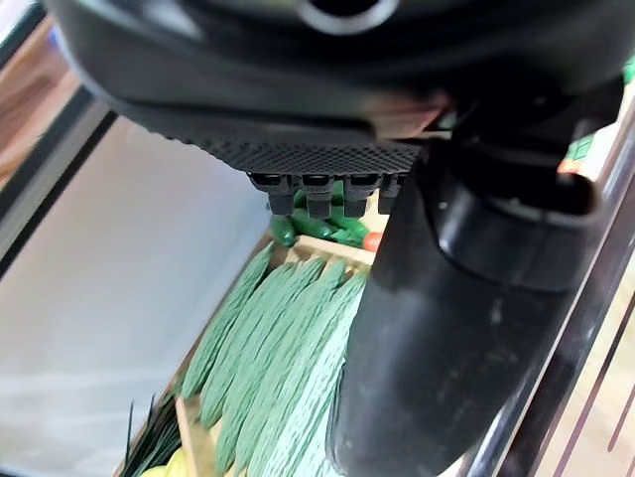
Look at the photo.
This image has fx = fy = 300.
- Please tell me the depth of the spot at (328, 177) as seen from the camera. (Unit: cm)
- 12.4 cm
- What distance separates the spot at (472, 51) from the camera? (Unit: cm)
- 4.0 cm
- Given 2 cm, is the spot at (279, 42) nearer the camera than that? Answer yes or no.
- no
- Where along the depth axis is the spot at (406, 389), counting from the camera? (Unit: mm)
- 64 mm
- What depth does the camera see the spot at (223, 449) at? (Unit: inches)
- 17.0 in
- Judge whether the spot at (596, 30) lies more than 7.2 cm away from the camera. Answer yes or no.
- no
